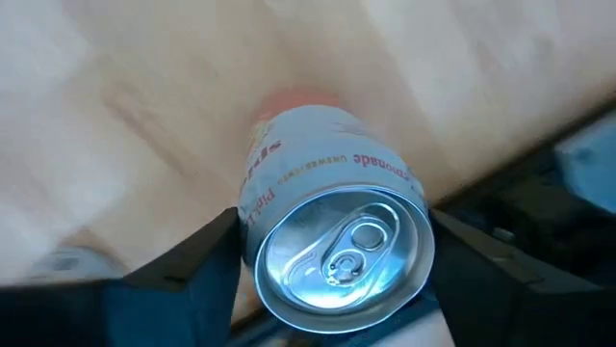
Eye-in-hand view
the silver-topped can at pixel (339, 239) camera depth	9 centimeters
